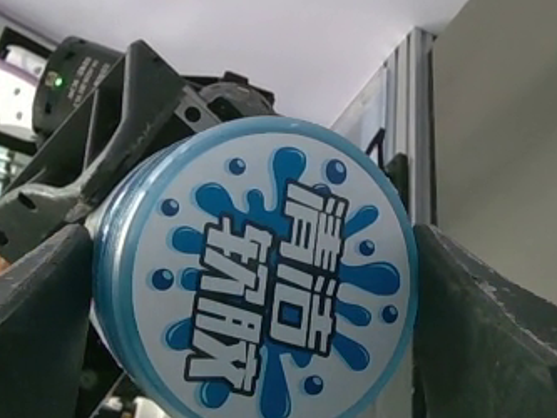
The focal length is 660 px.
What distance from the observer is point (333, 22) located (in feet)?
2.88

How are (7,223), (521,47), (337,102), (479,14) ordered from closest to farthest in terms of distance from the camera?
(7,223)
(521,47)
(479,14)
(337,102)

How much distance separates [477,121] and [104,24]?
57.5 cm

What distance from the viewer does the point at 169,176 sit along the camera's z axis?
0.392 feet

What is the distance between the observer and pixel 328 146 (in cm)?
13.1

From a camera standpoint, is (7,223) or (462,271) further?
(7,223)

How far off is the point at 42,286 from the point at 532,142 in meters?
0.50

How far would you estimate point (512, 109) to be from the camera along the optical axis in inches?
22.89

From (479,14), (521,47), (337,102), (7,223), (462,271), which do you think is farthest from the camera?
(337,102)

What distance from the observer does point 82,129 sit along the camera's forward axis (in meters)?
0.24

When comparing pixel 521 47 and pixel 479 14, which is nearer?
pixel 521 47

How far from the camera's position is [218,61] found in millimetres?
968

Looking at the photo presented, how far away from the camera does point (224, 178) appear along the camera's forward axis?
0.404 feet

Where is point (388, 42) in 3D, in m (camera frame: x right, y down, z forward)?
(0.153, -0.231, 0.892)

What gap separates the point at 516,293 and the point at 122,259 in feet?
0.21

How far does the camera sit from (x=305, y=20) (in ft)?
2.90

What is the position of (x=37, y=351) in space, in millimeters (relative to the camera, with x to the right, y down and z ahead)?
(-36, 21, 98)

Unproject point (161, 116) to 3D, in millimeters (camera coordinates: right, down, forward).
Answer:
(-34, -27, 186)

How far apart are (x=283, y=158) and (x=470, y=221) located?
0.49 meters

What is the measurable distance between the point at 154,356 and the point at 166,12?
85.6 cm

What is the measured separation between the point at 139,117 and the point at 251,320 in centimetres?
7.7

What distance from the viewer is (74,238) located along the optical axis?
130 mm

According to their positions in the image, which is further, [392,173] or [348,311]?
[392,173]
